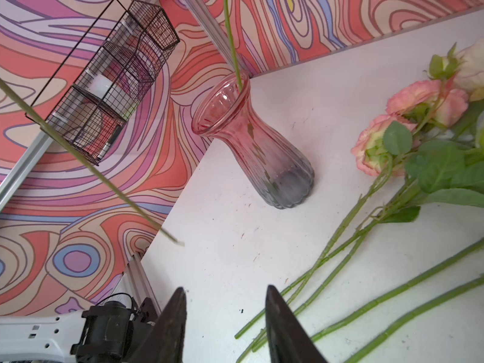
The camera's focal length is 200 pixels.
The green stem at (379, 339) lies to the gripper's right.
In the gripper's forward direction, the gap from the tips to the pink vase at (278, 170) measures 0.22 m.
Along where the gripper points, the separation between its tips and the green stem at (379, 339) is 0.06 m.
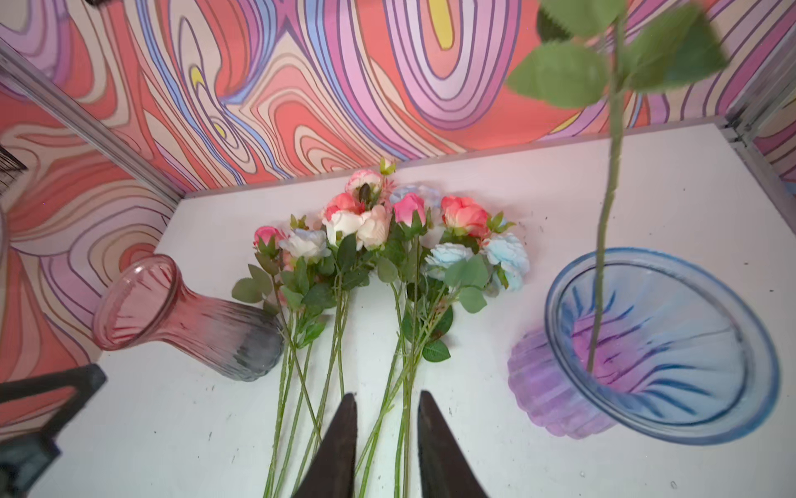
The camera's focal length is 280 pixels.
The vase at (250, 334) lies to the gripper's left.
In the gripper's forward direction, the gap from the tips to the vase at (250, 334) measures 0.24 m.
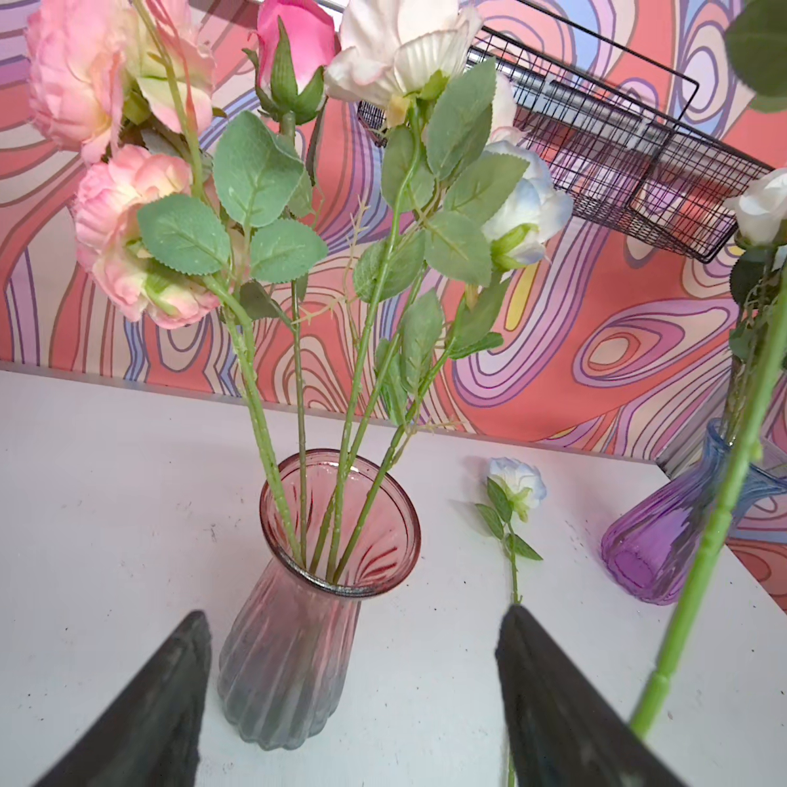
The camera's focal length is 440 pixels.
The vase at (288, 643) lies to the gripper's left.
In the gripper's forward direction, the gap from the tips to the vase at (288, 643) measures 0.12 m.
